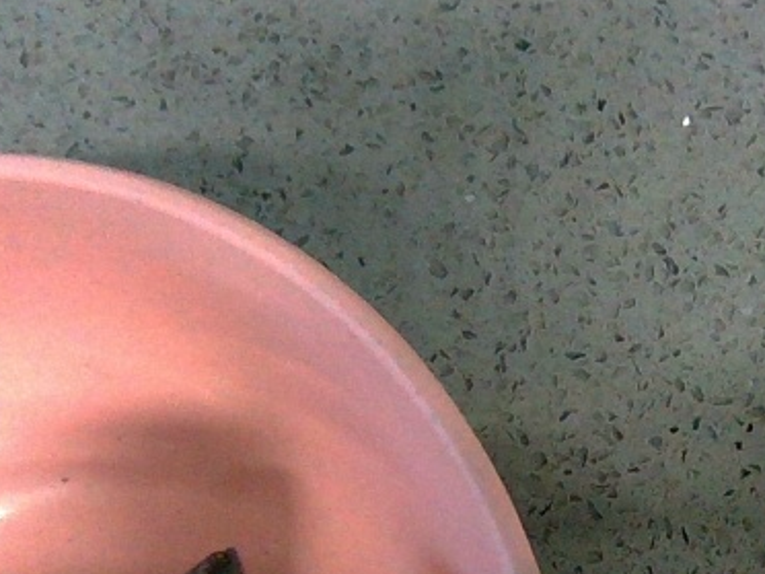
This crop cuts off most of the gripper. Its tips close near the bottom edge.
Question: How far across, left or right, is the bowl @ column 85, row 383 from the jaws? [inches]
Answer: Seen from the wrist camera, the bowl is offset from the fingertips by 2.6 inches left.

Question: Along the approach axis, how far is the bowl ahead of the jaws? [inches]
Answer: To be level with the bowl, the gripper must still advance 1.3 inches.

